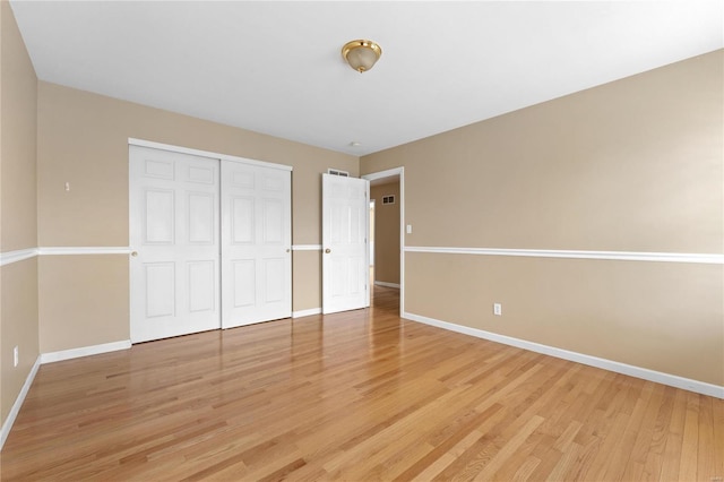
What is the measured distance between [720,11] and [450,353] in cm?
304

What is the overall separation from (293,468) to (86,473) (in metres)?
0.96

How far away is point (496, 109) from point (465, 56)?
1.13 meters

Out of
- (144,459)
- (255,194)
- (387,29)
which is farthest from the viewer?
(255,194)

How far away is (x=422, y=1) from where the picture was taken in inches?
70.1

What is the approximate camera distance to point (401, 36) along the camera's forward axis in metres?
2.09

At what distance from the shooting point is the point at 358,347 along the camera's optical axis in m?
3.16

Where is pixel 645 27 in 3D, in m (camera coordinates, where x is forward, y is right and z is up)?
(2.01, 1.84, 1.38)

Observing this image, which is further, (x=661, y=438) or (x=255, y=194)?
(x=255, y=194)

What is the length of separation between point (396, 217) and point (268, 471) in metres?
5.95

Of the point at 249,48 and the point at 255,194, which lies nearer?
the point at 249,48

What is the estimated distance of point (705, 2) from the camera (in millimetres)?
1799

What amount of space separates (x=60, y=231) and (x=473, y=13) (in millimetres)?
3738

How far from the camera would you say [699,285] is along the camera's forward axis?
2.28 metres

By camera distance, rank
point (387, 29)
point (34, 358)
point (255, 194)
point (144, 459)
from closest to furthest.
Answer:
point (144, 459)
point (387, 29)
point (34, 358)
point (255, 194)

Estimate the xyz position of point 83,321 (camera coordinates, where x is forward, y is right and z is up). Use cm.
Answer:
(288, -259, -75)

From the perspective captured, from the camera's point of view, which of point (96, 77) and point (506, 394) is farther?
point (96, 77)

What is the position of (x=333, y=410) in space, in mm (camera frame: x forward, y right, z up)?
(2014, -188, -1100)

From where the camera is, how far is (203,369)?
263 centimetres

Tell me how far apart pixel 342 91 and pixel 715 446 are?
11.4 feet

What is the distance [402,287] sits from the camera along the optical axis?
14.6 ft

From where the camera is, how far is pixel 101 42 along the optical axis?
2189 mm

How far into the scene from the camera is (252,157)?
400 cm
